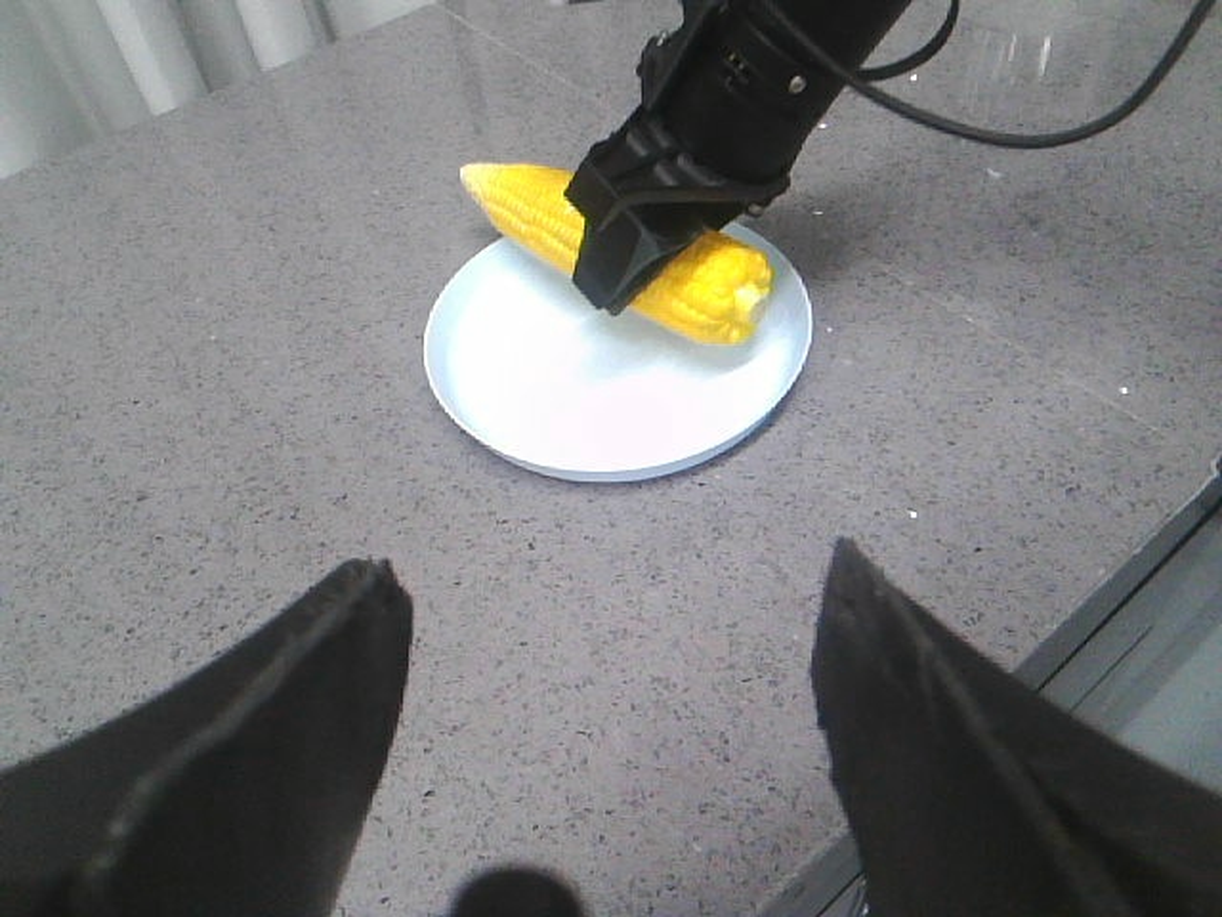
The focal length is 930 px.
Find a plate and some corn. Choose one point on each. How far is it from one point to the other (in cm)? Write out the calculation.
Plate: at (579, 392), depth ≈ 43.5 cm
Corn: at (707, 295), depth ≈ 39.8 cm
Gap in the image plane ≈ 6.9 cm
Depth gap = 43.5 - 39.8 = 3.7 cm
Straight-line distance = sqrt(gap in the image plane^2 + depth gap^2) = sqrt(6.9^2 + 3.7^2) = 7.8 cm
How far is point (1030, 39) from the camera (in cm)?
61.6
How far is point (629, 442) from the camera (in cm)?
41.1
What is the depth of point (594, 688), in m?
0.342
